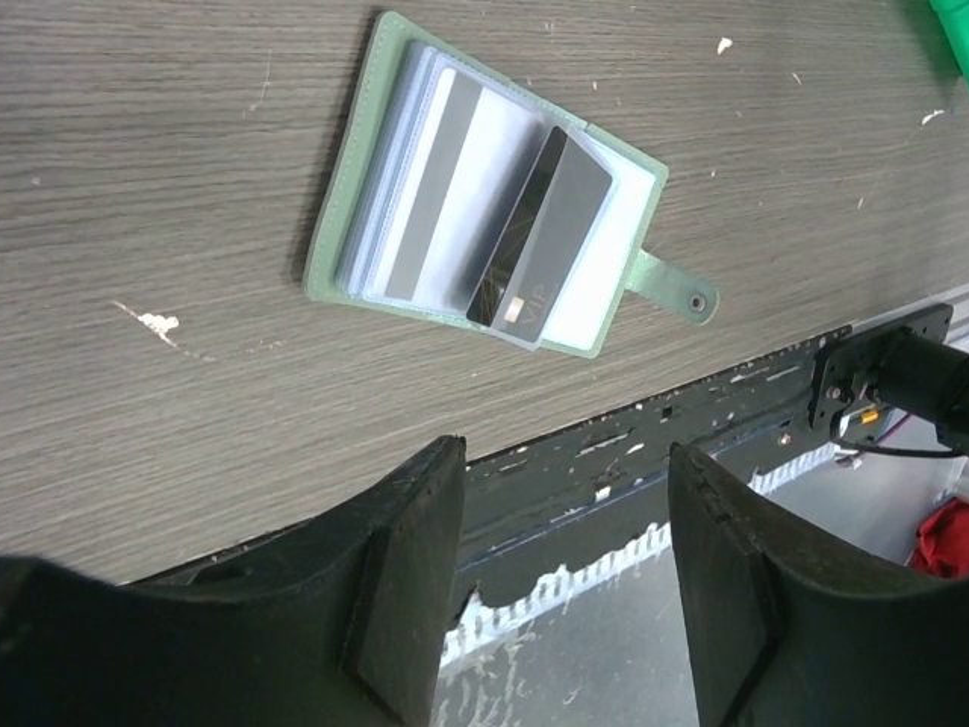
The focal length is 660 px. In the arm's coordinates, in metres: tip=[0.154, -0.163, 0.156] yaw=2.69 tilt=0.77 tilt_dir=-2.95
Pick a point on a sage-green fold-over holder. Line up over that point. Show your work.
Sage-green fold-over holder: at (648, 276)
Where the gripper would land: (355, 300)
Gap right in the picture ≈ 0.158 m
Gap up in the picture ≈ -0.022 m, after correcting for the viewing angle (in raw pixels, the point is above the landing spot)
Picture right, in the arm's axes = (cos(yaw), sin(yaw)) = (cos(2.69), sin(2.69)) = (-0.900, 0.436)
Picture up, in the arm's axes = (-sin(yaw), cos(yaw)) = (-0.436, -0.900)
Move = gap right × picture right + gap up × picture up = 0.158 × (-0.900, 0.436) + (-0.022) × (-0.436, -0.900) = (-0.133, 0.089) m
Goal = tip + move = (0.154, -0.163) + (-0.133, 0.089) = (0.021, -0.074) m
Length of the move = √((-0.133)² + 0.089²) = 0.160 m
Lined up to begin with (within 0.02 m)? 0.160 ≥ 0.02, so no
